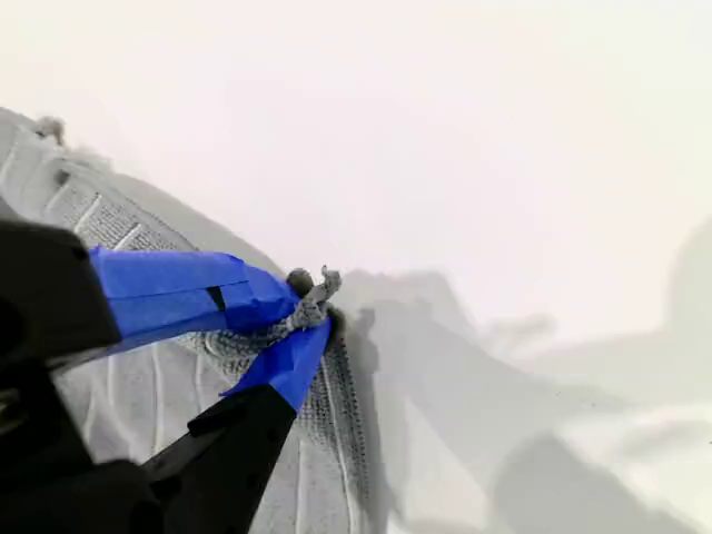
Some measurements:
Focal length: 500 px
(1) So which is further, the point at <67, 132> or the point at <508, 382>?
Solution: The point at <67, 132>
(2) How far into the scene is the point at <287, 102>, counting from the camera?
Solution: About 0.176 m
(3) Can you tell how much farther the camera is from the point at <201, 121> than from the point at <308, 48>?
Solution: About 0.033 m
